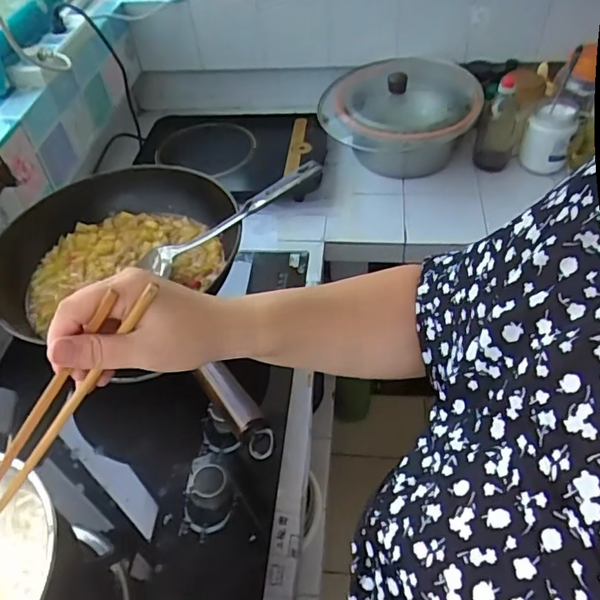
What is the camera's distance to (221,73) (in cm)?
128.3

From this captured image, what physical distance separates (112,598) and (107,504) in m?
0.098

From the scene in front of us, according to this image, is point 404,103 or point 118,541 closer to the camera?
point 118,541

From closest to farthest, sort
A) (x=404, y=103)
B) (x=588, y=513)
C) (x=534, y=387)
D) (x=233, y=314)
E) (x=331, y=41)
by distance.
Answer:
1. (x=588, y=513)
2. (x=534, y=387)
3. (x=233, y=314)
4. (x=404, y=103)
5. (x=331, y=41)

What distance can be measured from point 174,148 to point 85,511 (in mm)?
879

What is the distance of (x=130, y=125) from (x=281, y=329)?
3.484 feet

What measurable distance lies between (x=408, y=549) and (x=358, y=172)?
93.9 cm

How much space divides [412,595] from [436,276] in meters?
0.216

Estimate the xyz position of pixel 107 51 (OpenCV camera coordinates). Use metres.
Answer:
(-0.396, -0.513, 1.110)

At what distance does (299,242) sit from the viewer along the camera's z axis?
3.344 ft

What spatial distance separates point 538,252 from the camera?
10.72 inches

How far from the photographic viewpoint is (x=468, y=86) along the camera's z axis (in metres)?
1.077

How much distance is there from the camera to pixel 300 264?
2.763ft

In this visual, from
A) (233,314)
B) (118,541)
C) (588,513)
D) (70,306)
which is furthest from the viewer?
(118,541)

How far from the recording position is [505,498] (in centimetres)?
26.8

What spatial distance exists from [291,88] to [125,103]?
15.44 inches

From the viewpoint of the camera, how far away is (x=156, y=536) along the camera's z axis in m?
0.582

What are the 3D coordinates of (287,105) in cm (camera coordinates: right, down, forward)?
(-3.2, -48.7, 134.5)

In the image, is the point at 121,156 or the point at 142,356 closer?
the point at 142,356

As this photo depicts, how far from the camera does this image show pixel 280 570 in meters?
0.627

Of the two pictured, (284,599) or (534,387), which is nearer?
(534,387)

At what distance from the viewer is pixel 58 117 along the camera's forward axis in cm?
96.2

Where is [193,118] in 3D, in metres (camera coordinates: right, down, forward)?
(-0.255, -0.433, 1.285)
